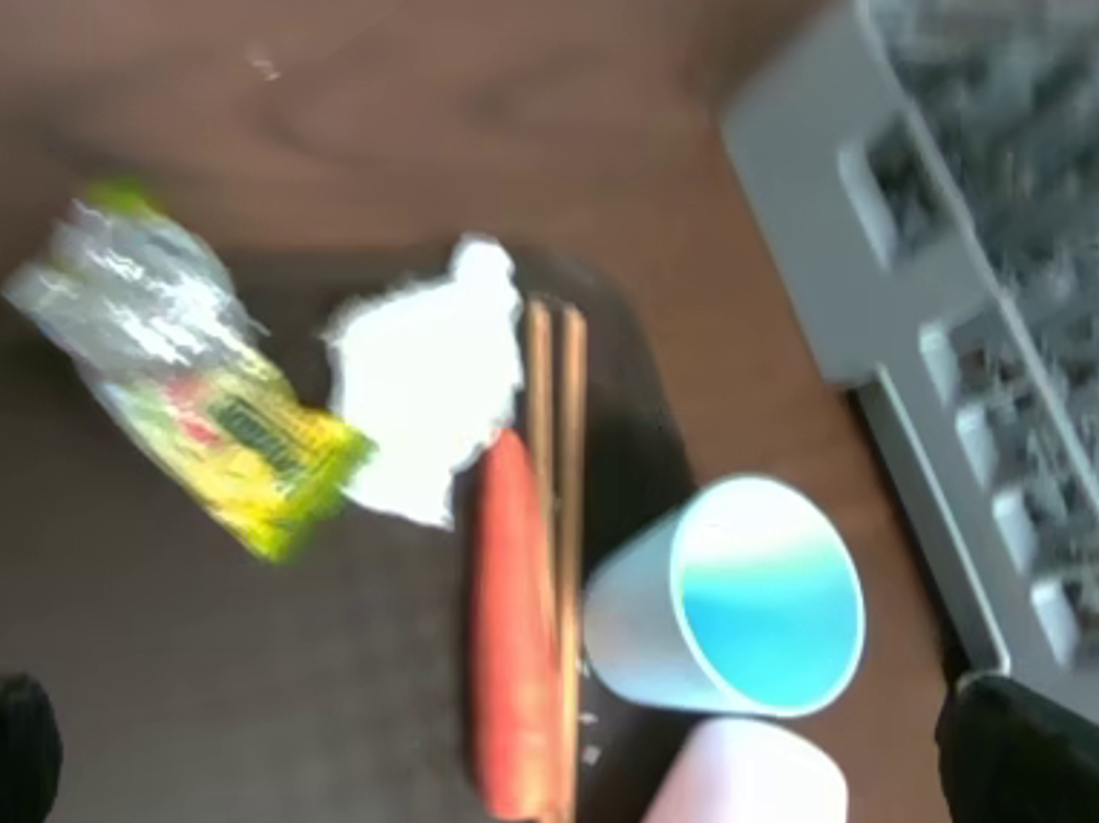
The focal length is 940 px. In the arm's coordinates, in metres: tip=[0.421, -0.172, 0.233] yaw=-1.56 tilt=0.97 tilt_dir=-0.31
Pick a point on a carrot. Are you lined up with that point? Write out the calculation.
Carrot: pixel (516, 697)
Where the gripper would land, going straight down: (184, 793)
Gap right in the image ~ 0.100 m
Gap up in the image ~ 0.032 m
Image right, in the arm's axes = (cos(yaw), sin(yaw)) = (cos(-1.56), sin(-1.56)) = (0.011, -1.000)
Image up, in the arm's axes = (-sin(yaw), cos(yaw)) = (1.000, 0.011)
Move = gap right * image right + gap up * image up = 0.100 * (0.011, -1.000) + 0.032 * (1.000, 0.011) = (0.033, -0.100) m
Goal = tip + move = (0.421, -0.172) + (0.033, -0.100) = (0.454, -0.272) m
Distance to move = sqrt(0.033**2 + (-0.100)**2) = 0.105 m
Lined up (within 0.02 m)? 0.105 >= 0.02, so no
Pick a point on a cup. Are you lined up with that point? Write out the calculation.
Cup: pixel (720, 599)
Where the gripper would land, going straight down: (184, 793)
Gap right in the image ~ 0.178 m
Gap up in the image ~ 0.070 m
Image right, in the arm's axes = (cos(yaw), sin(yaw)) = (cos(-1.56), sin(-1.56)) = (0.011, -1.000)
Image up, in the arm's axes = (-sin(yaw), cos(yaw)) = (1.000, 0.011)
Move = gap right * image right + gap up * image up = 0.178 * (0.011, -1.000) + 0.070 * (1.000, 0.011) = (0.072, -0.177) m
Goal = tip + move = (0.421, -0.172) + (0.072, -0.177) = (0.493, -0.349) m
Distance to move = sqrt(0.072**2 + (-0.177)**2) = 0.191 m
Lined up (within 0.02 m)? 0.191 >= 0.02, so no
